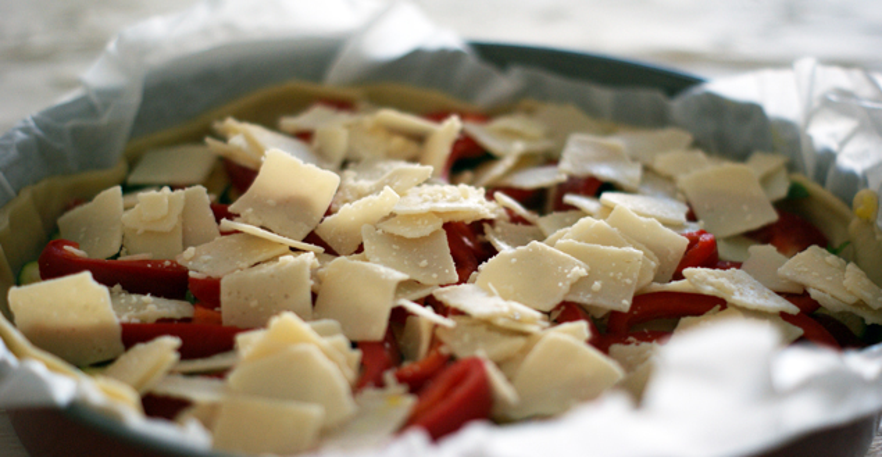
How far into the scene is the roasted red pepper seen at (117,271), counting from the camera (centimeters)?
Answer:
33.4 cm
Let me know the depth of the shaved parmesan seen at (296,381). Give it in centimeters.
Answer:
27.7 cm
